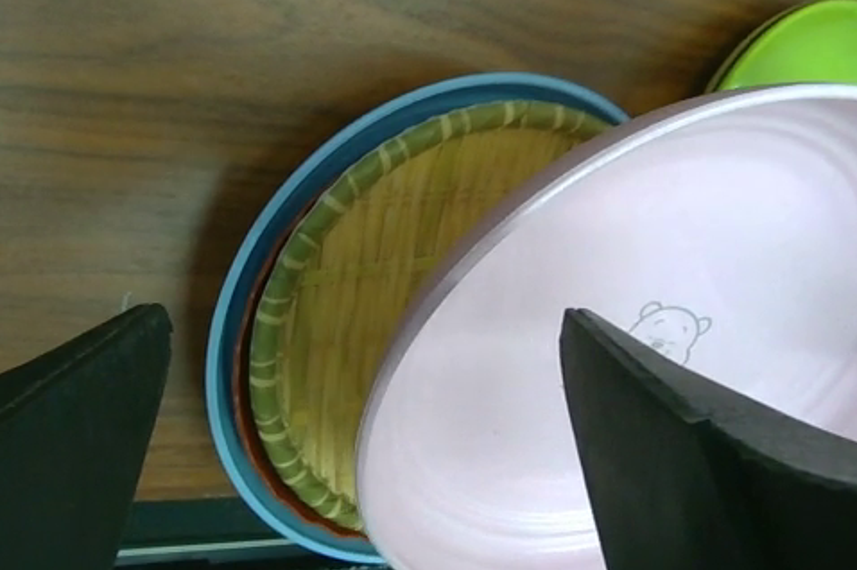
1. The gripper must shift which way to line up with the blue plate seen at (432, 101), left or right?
Right
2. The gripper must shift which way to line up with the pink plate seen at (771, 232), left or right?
Right
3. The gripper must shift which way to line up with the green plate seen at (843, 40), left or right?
Right
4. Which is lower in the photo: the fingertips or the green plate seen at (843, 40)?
The fingertips
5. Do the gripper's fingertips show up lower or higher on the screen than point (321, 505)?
Higher
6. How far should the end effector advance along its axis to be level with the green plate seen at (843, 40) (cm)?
18.1 centimeters
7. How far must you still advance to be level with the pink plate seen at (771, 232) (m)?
0.050 meters
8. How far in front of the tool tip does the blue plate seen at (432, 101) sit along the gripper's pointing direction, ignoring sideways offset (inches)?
3.6 inches
